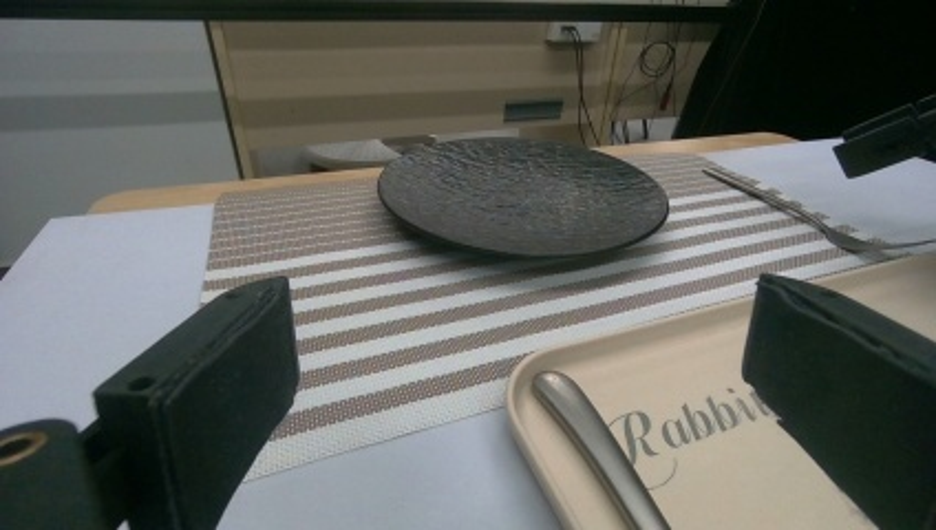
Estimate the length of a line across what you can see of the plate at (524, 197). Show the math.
True size ≈ 19.8 cm
Edge pixels: (378, 184), (668, 211)
Size in pixels = √((668 − 378)² + (211 − 184)²) = 291 px
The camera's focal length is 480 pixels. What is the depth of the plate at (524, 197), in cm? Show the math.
Distance = focal length × true size ÷ size in pixels = 480 × 19.8 ÷ 291 = 32.7 cm
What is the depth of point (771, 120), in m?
1.37
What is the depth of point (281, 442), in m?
0.18
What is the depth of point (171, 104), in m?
1.14
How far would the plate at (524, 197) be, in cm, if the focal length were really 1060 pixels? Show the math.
Distance = focal length × true size ÷ size in pixels = 1060 × 19.8 ÷ 291 = 72.1 cm
